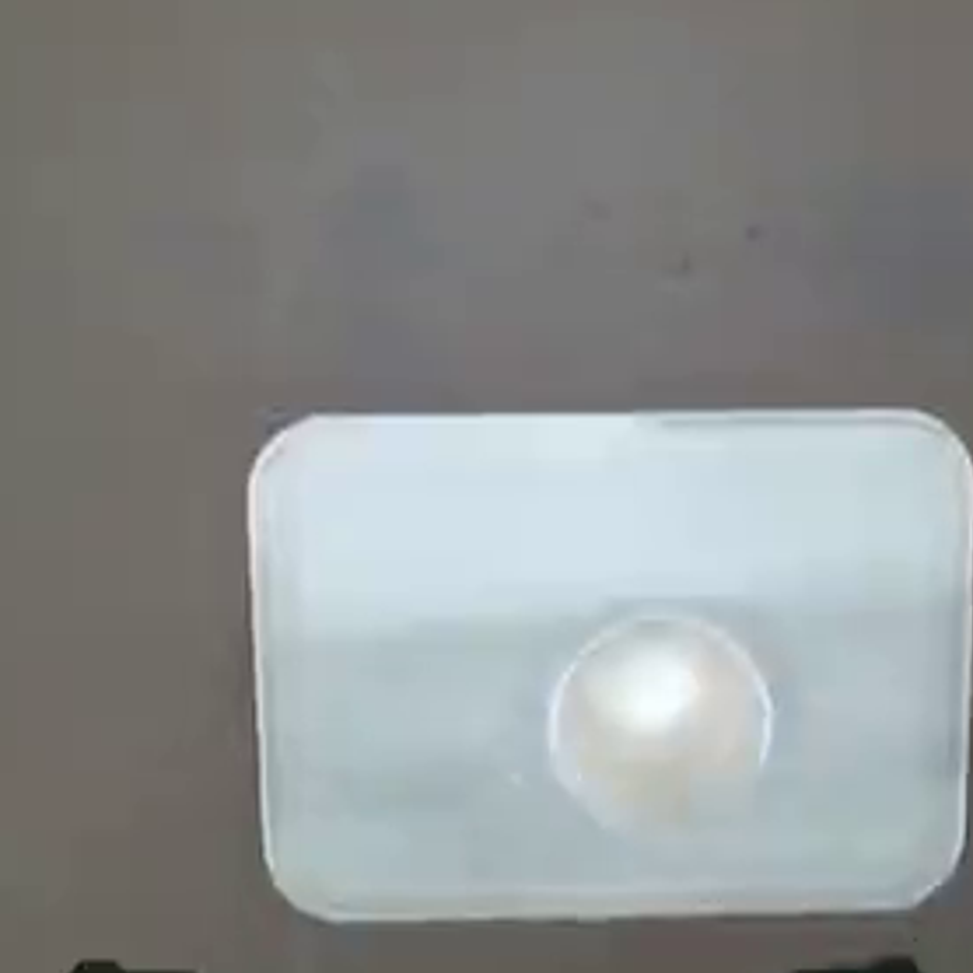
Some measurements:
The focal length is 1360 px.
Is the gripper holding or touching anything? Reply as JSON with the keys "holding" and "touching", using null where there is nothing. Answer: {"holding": null, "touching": null}
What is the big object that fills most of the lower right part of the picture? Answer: A pale, rounded-corner tray or box
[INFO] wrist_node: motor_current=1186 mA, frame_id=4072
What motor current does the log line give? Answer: 1186 mA
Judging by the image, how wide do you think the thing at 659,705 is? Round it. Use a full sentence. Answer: The breadth of the thing at 659,705 is about 4 inches.
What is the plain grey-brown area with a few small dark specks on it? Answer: It is the flat surface that everything else is resting on.
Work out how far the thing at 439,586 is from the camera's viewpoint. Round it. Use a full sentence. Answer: In this image, the depth of the thing at 439,586 is roughly 23 inches.
